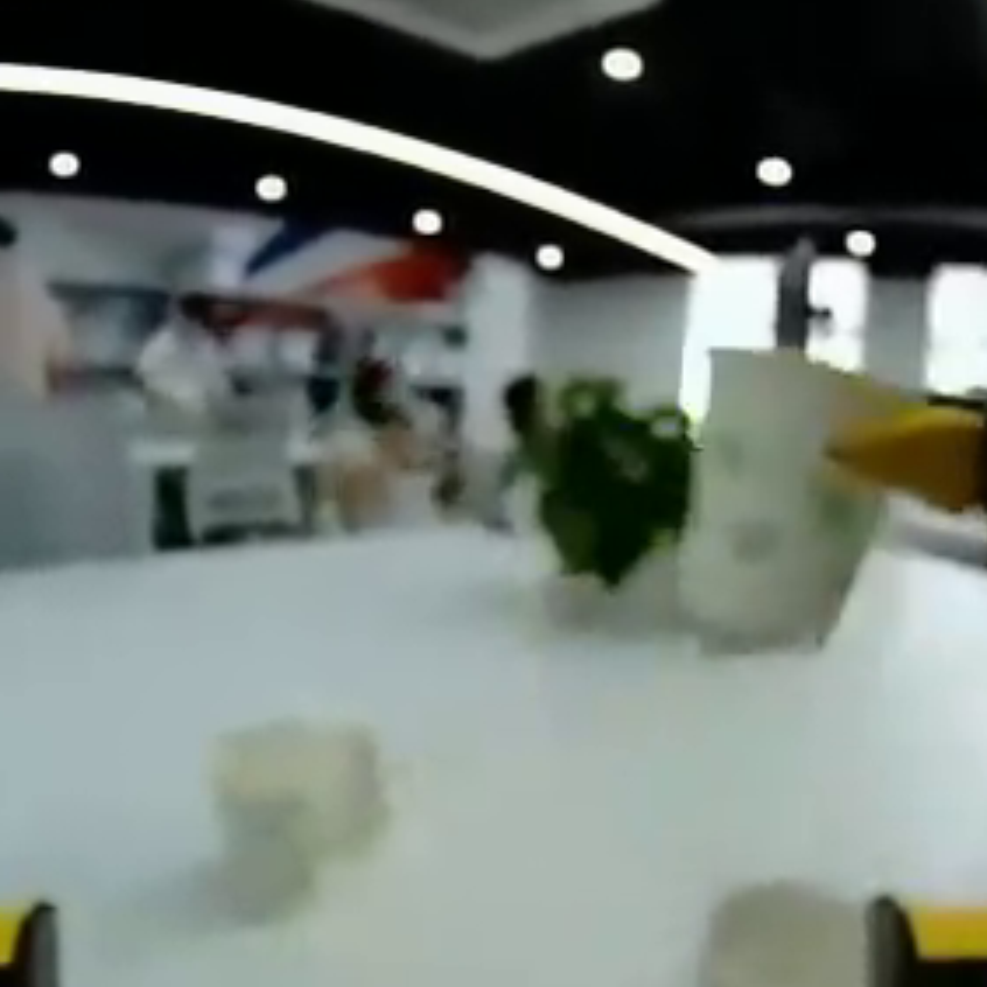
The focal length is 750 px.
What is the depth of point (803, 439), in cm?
18.6
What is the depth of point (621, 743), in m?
0.59
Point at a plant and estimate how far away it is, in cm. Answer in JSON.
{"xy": [614, 467], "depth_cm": 80.3}
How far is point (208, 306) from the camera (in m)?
5.08
